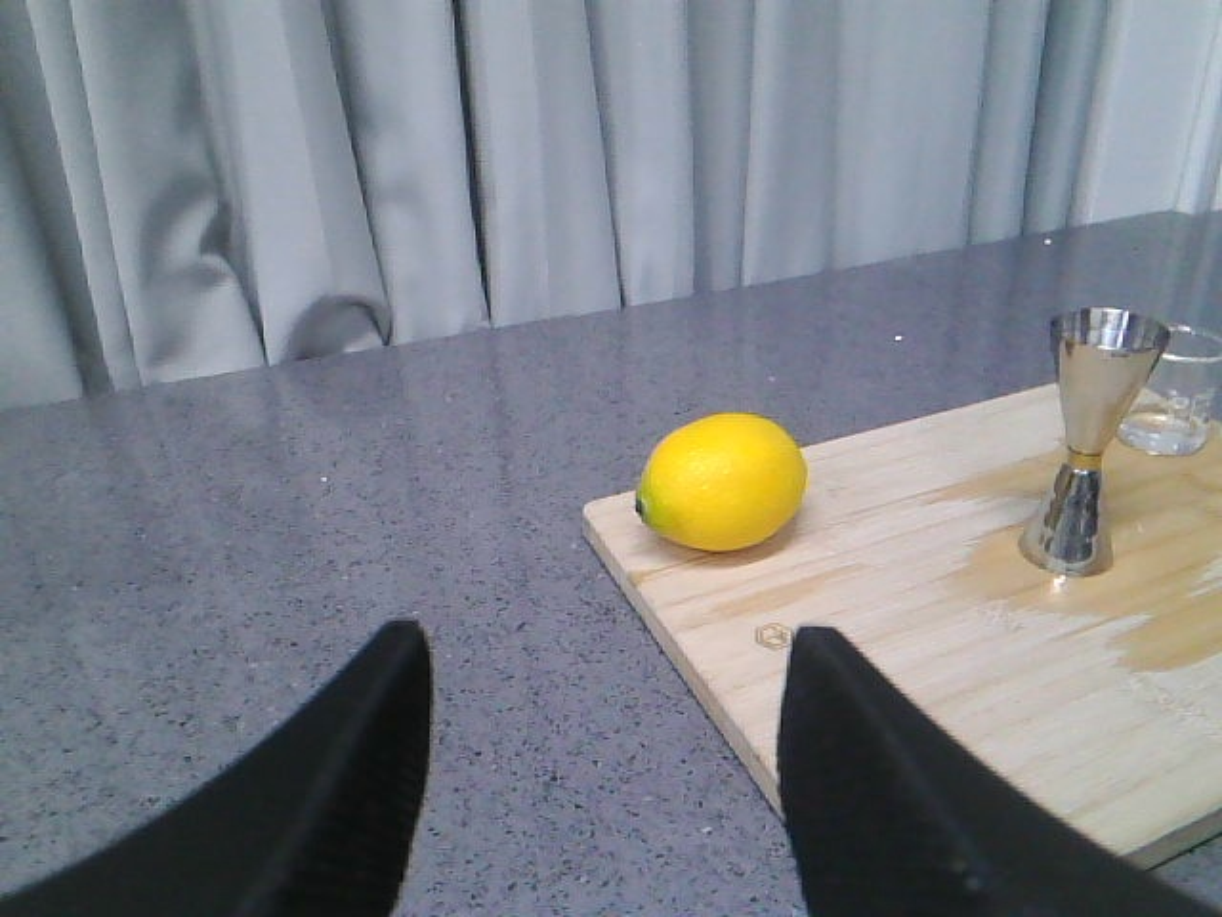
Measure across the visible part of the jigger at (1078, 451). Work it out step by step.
Physical size ≈ 12.2 cm
Edges: (1048, 568), (1115, 309)
Size in the image = √((1115 - 1048)² + (568 - 309)²) = 268 px
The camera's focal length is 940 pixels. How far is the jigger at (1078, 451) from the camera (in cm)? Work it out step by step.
Distance = focal length · physical size / size in the image = 940 · 12.2 / 268 = 42.8 cm
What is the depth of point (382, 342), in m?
0.775
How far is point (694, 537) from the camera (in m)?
0.441
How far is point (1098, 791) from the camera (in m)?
0.332
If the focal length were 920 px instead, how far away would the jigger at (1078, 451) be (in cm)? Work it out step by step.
Distance = focal length · physical size / size in the image = 920 · 12.2 / 268 = 41.9 cm
